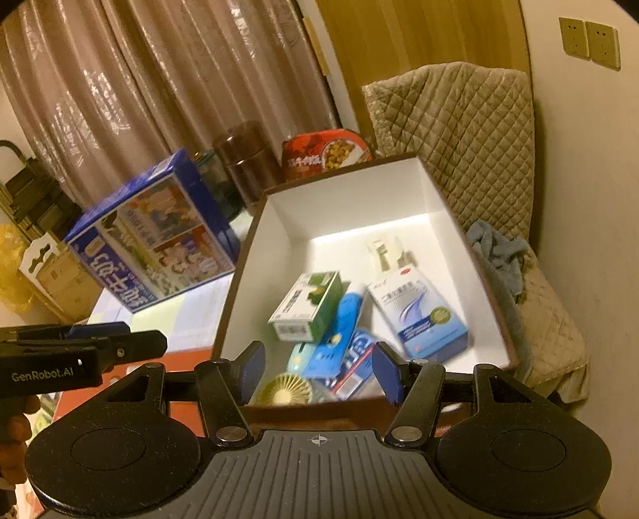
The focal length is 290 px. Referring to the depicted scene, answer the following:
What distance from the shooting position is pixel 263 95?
1.230 m

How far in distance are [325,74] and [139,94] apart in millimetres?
1009

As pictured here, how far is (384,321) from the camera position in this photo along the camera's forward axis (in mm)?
360

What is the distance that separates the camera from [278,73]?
3.846 ft

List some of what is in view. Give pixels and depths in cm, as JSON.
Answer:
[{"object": "grey-blue towel", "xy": [495, 252], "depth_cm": 62.1}]

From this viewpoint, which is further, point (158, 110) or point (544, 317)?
point (158, 110)

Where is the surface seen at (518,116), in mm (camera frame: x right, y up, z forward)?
(467, 373, 509)

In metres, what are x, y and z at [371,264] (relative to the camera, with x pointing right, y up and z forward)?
(0.078, 0.018, 0.433)

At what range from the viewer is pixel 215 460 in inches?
1.89

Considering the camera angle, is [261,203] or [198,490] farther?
[261,203]

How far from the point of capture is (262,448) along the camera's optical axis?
0.053 metres

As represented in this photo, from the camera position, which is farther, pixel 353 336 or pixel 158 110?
pixel 158 110

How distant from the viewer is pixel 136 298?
528 mm

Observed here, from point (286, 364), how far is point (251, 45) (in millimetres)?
1368

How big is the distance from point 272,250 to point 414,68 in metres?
0.512

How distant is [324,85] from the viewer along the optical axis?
1207mm

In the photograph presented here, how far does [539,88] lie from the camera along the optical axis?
1.587 ft

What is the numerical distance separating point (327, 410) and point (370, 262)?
27.4cm
